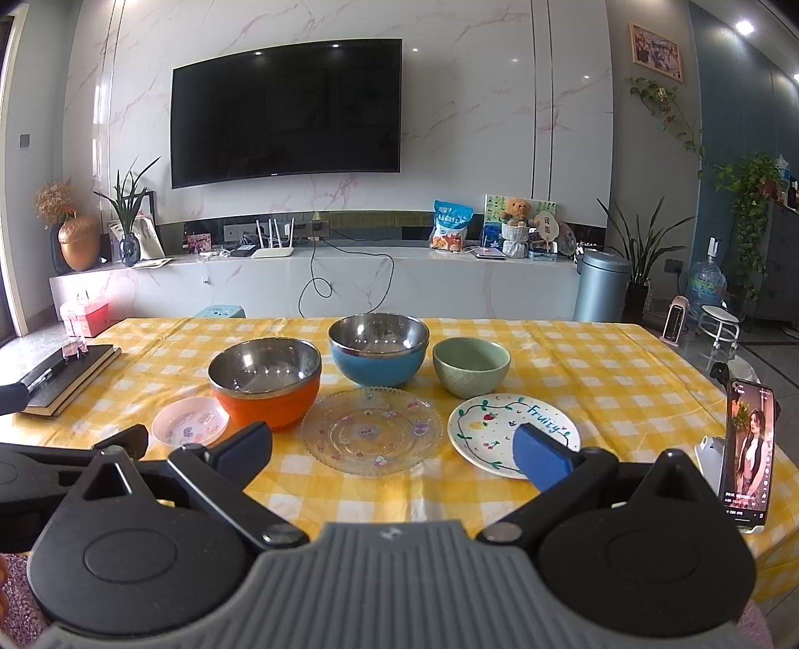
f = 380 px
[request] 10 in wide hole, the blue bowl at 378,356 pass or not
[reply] Yes.
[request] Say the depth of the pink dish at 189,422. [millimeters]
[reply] 387
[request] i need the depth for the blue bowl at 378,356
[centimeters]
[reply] 41.8
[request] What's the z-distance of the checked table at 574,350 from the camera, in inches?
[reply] 23.0
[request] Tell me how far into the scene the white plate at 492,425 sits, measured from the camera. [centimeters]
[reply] 40.2
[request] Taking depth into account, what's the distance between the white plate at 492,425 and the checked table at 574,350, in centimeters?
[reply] 27.9
